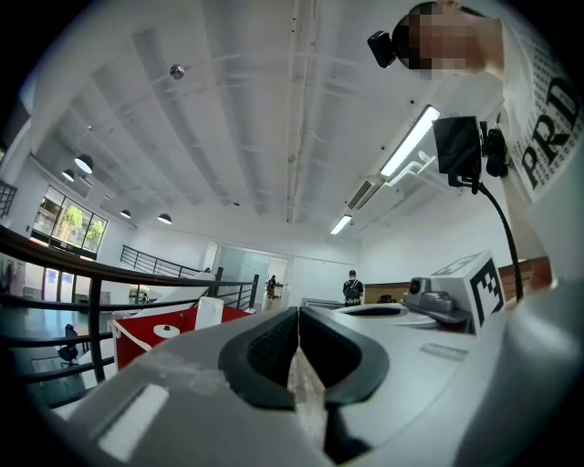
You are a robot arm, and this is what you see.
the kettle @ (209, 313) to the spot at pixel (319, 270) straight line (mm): 4517
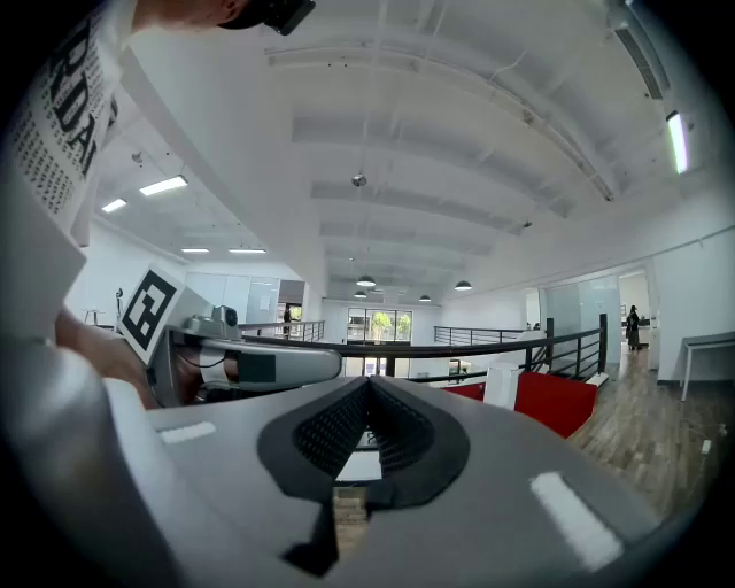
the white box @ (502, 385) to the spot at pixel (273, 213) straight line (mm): 2831
